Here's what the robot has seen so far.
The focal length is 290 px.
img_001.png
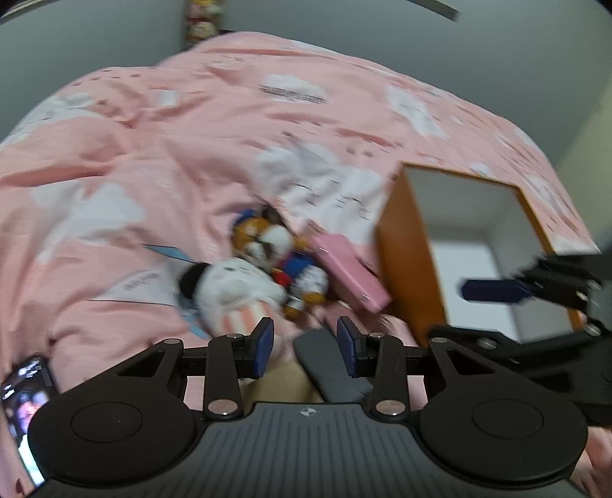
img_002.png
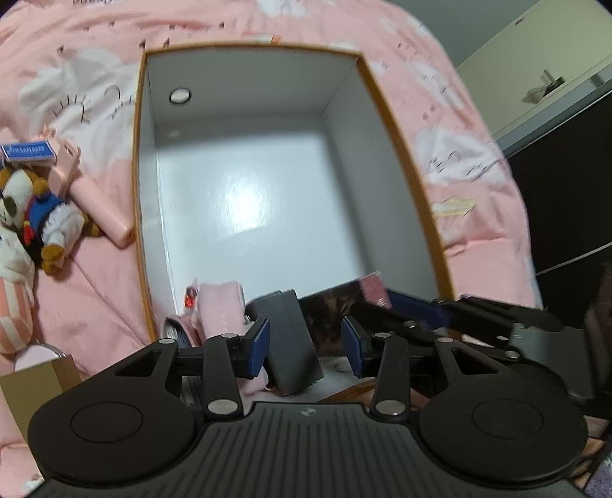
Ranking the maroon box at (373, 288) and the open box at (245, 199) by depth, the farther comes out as the open box.
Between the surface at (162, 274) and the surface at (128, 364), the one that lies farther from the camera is the surface at (162, 274).
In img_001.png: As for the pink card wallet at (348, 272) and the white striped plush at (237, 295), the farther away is the pink card wallet.
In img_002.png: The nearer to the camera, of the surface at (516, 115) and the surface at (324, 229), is the surface at (324, 229).
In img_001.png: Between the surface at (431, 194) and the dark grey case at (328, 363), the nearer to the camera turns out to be the dark grey case at (328, 363).
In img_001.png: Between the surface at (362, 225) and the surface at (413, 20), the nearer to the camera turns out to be the surface at (362, 225).
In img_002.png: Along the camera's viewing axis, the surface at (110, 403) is 0.05 m out.
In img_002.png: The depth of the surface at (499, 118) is 1.61 m.
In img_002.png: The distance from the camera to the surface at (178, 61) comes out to 0.19 m.
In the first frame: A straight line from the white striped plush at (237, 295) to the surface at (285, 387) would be 0.09 m long.
